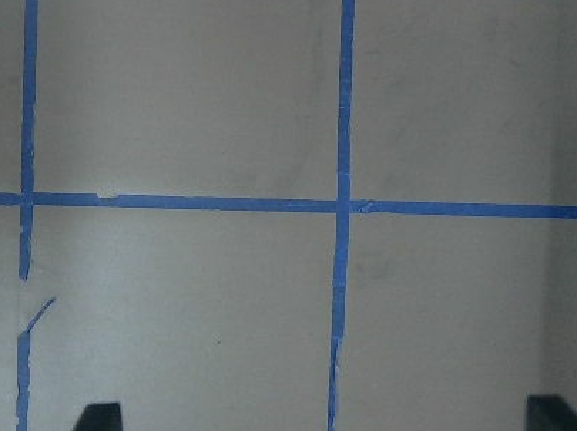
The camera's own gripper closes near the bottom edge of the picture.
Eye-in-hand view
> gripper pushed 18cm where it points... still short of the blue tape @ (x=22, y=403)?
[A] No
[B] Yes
B
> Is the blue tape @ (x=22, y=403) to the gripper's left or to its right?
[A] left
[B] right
A
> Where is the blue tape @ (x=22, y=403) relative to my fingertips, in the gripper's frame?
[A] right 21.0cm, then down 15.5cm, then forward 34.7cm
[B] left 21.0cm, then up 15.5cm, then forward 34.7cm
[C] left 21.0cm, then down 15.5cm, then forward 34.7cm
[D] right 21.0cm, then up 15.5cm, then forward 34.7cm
C
